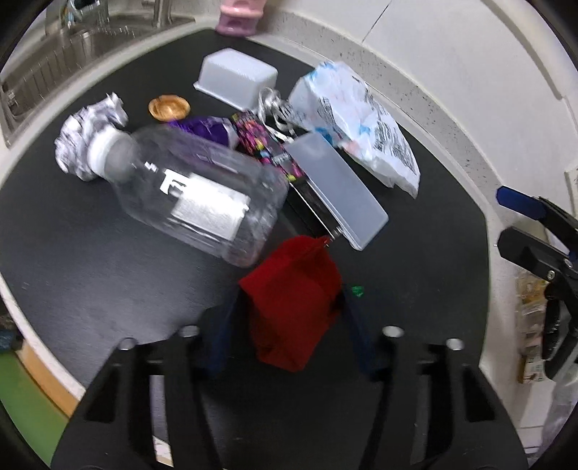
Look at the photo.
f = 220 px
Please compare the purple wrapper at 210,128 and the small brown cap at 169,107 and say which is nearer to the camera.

The purple wrapper

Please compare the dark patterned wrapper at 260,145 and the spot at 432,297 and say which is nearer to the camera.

The dark patterned wrapper at 260,145

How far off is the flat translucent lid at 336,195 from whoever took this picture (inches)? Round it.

7 inches

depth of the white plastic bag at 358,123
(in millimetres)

151 millimetres

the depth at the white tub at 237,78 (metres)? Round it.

0.16 metres

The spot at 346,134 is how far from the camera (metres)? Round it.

0.15 metres

